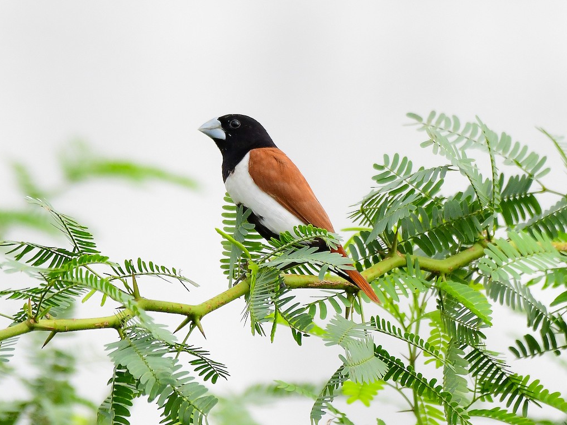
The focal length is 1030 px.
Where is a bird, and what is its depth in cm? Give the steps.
Pixel: (270, 185)
Endpoints: (214, 118), (375, 301)
Size in the image = √((375 - 214)² + (301 - 118)²) = 244 px
Physical size ≈ 12.3 cm
Depth = focal length × physical size / size in the image = 1030 × 12.3 / 244 = 51.9 cm
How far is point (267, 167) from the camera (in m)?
0.52
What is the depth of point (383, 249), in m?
0.43
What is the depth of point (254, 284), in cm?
38.0
